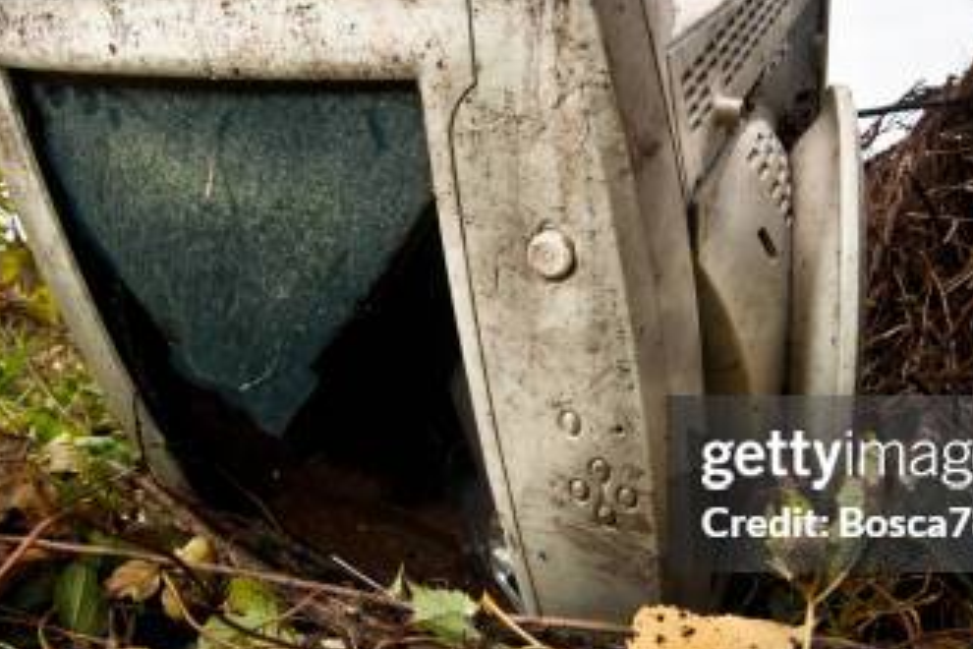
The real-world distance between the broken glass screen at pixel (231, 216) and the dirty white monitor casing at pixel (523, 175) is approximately 0.178 m.
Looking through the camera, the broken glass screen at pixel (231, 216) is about 0.608 m away.
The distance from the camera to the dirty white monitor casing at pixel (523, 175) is 0.523 m.
